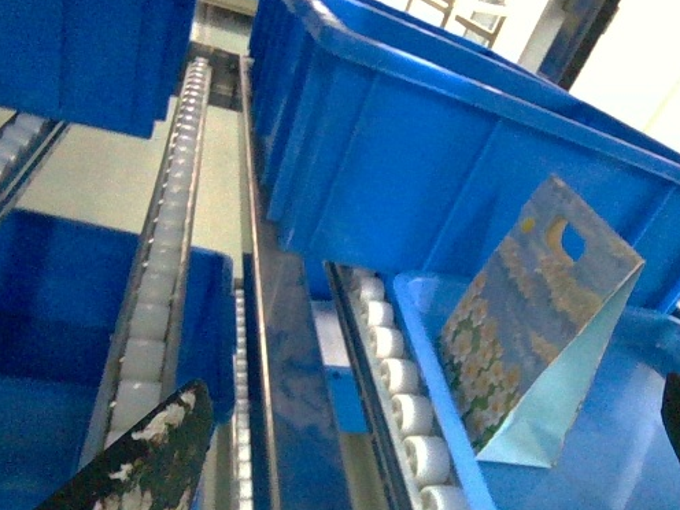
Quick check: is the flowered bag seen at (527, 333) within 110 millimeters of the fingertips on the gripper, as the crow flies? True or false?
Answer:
False.
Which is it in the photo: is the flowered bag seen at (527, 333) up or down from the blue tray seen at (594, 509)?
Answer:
up
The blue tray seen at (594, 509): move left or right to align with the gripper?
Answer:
left
